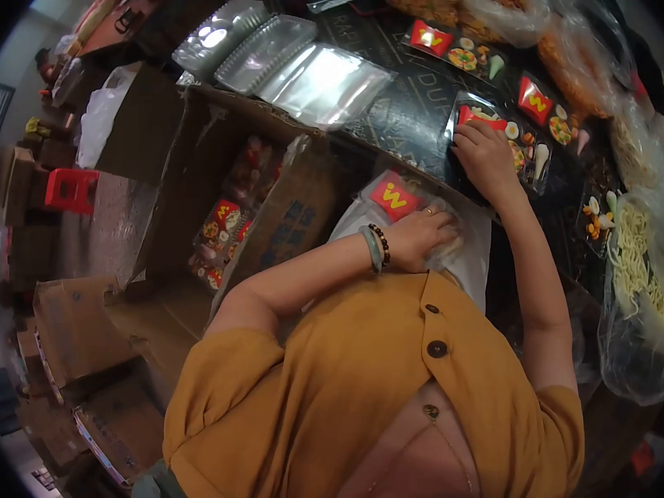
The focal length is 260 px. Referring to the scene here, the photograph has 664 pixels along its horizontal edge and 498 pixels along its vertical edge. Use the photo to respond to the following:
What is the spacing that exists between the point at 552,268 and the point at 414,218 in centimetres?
22.9

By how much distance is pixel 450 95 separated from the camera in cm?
34.4

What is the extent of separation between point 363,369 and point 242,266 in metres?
0.277

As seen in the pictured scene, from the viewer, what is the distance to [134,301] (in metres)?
0.532

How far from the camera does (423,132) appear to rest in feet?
1.167

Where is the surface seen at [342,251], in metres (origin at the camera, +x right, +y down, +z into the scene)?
(0.014, 0.004, 0.326)

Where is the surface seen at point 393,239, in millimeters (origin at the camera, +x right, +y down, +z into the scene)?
(85, -12, 346)

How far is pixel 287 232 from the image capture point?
1.547ft

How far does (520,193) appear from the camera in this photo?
10.41 inches

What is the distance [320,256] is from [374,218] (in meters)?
0.163

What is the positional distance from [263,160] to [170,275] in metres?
0.476

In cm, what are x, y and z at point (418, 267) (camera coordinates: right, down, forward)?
(13.1, 2.8, 37.2)

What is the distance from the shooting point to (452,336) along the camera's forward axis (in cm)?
23.3

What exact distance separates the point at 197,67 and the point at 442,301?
2.033ft

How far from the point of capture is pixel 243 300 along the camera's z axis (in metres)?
0.298

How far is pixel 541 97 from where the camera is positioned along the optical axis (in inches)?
11.07

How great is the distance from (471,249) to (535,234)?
0.158 metres

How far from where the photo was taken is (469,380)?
0.177m
